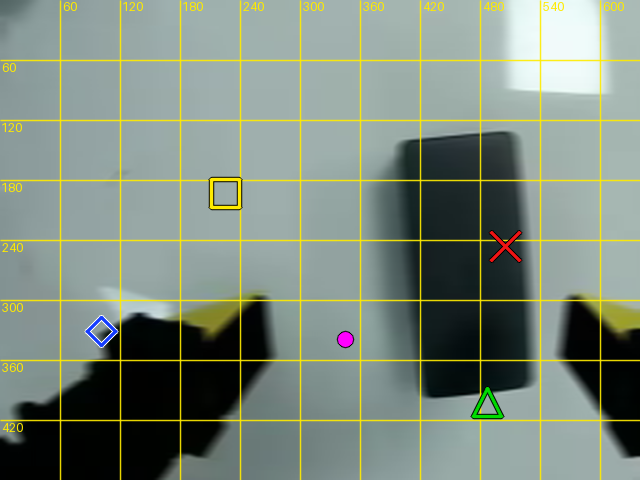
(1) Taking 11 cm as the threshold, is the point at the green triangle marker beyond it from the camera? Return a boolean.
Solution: true
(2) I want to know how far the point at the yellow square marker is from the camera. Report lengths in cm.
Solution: Approximately 21.3 cm.
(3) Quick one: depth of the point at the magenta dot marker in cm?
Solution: I'd say 20.8 cm.
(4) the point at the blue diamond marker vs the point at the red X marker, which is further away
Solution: The point at the blue diamond marker, it's more distant.
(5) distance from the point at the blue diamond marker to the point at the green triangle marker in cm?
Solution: I get 23.9 cm.
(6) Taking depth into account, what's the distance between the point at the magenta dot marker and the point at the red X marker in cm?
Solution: 9.7 cm or so.
